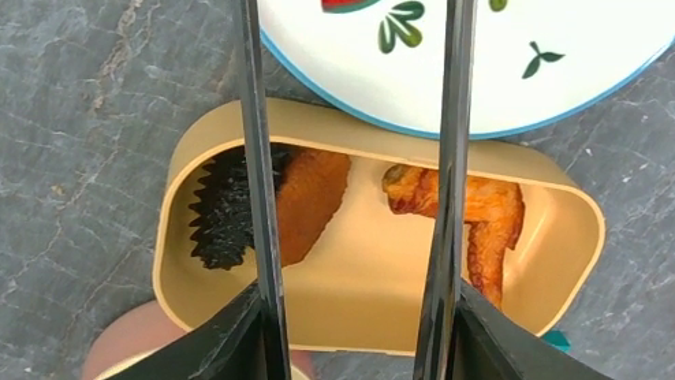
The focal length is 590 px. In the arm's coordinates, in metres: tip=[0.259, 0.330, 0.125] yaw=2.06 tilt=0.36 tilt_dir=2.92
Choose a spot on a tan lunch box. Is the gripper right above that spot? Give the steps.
Tan lunch box: at (364, 287)
Where the gripper would land: (310, 144)
Gap right in the picture: about 0.026 m
Gap up in the picture: about -0.101 m
Picture right, in the arm's axes = (cos(yaw), sin(yaw)) = (cos(2.06), sin(2.06)) = (-0.470, 0.883)
Picture up, in the arm's axes = (-sin(yaw), cos(yaw)) = (-0.883, -0.470)
Move = gap right * picture right + gap up * picture up = 0.026 * (-0.470, 0.883) + (-0.101) * (-0.883, -0.470) = (0.077, 0.070) m
Target = tip + move = (0.259, 0.330) + (0.077, 0.070) = (0.336, 0.400) m
Distance to move = sqrt(0.077^2 + 0.070^2) = 0.104 m
Lined up (within 0.02 m)? 0.104 >= 0.02, so no
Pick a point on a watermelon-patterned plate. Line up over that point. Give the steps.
Watermelon-patterned plate: at (582, 14)
Where the gripper would land: (310, 144)
Gap right in the picture: about 0.116 m
Gap up in the picture: about 0.030 m
Picture right, in the arm's axes = (cos(yaw), sin(yaw)) = (cos(2.06), sin(2.06)) = (-0.470, 0.883)
Picture up, in the arm's axes = (-sin(yaw), cos(yaw)) = (-0.883, -0.470)
Move = gap right * picture right + gap up * picture up = 0.116 * (-0.470, 0.883) + 0.030 * (-0.883, -0.470) = (-0.081, 0.088) m
Target = tip + move = (0.259, 0.330) + (-0.081, 0.088) = (0.178, 0.418) m
Distance to move = sqrt((-0.081)^2 + 0.088^2) = 0.120 m
Lined up to begin with (within 0.02 m)? 0.120 >= 0.02, so no
